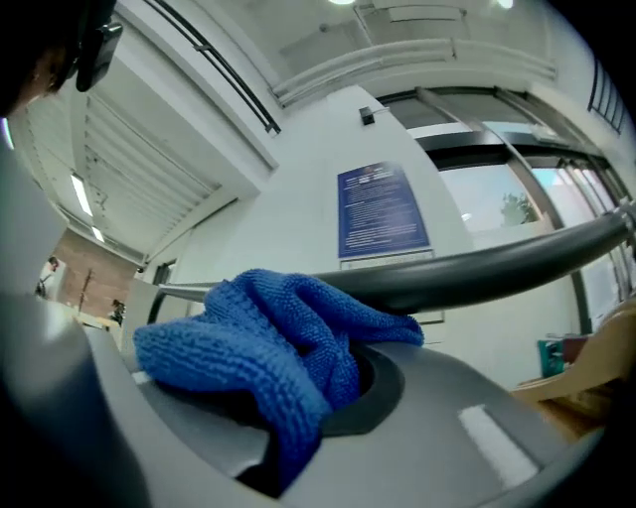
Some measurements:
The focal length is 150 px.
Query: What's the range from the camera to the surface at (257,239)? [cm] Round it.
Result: approx. 81 centimeters
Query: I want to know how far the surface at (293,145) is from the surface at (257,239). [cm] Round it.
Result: approx. 99 centimeters
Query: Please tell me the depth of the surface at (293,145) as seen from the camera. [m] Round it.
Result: approx. 1.19 meters
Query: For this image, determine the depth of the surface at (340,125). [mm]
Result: approx. 983 millimeters
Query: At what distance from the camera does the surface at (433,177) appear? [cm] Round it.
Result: approx. 47 centimeters
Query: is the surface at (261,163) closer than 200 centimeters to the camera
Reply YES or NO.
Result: YES
